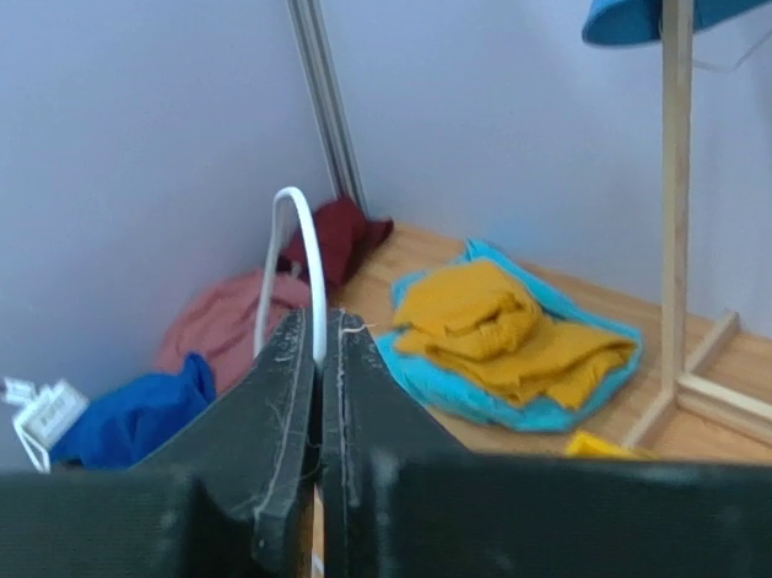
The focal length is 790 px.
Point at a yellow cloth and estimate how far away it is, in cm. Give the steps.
Pixel: (481, 328)
Edge pixels: (487, 390), (531, 296)
Apparent size = √((531 − 487)² + (390 − 296)²) = 104 px
Actual size ≈ 11.1 cm
Depth = focal length × actual size ÷ apparent size = 790 × 11.1 ÷ 104 = 84.3 cm
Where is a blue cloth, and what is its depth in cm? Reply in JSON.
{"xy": [432, 383], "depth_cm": 84.5}
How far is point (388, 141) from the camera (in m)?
1.12
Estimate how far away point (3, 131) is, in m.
0.85
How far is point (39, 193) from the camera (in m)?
0.90
